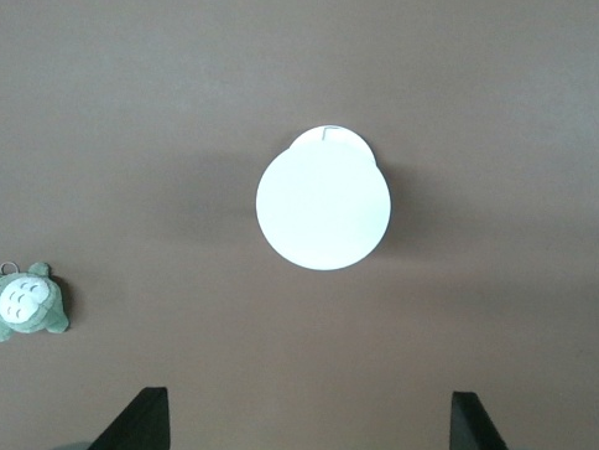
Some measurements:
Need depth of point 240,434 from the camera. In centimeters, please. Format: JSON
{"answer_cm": 71.0}
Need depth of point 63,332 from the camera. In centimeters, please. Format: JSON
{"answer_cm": 70.7}
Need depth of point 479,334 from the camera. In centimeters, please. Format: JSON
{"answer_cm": 64.9}
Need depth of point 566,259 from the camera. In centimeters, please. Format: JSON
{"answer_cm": 62.0}
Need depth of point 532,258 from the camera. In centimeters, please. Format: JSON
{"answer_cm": 62.4}
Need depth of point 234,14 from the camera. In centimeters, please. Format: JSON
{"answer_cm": 60.8}
